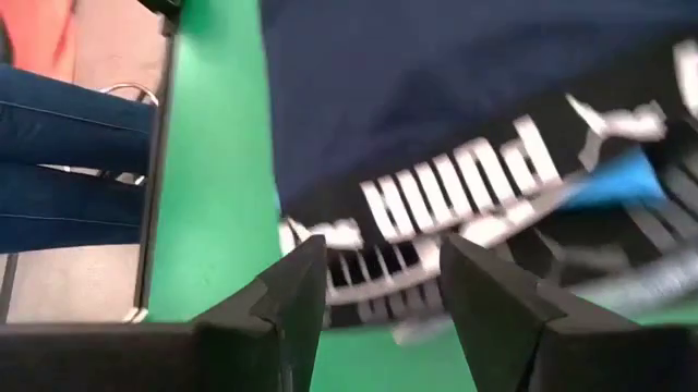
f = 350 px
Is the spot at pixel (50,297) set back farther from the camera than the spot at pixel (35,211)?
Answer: Yes.
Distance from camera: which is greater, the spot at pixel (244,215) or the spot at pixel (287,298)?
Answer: The spot at pixel (244,215).
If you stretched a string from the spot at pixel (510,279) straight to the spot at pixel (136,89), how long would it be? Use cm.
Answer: ~182.3 cm.
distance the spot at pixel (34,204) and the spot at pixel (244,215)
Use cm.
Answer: ~61.6 cm.
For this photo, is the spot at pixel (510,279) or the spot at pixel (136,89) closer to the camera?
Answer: The spot at pixel (510,279).
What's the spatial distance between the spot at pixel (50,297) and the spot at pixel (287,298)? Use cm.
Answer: ~195.1 cm.
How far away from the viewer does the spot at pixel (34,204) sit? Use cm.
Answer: ~65.4 cm.
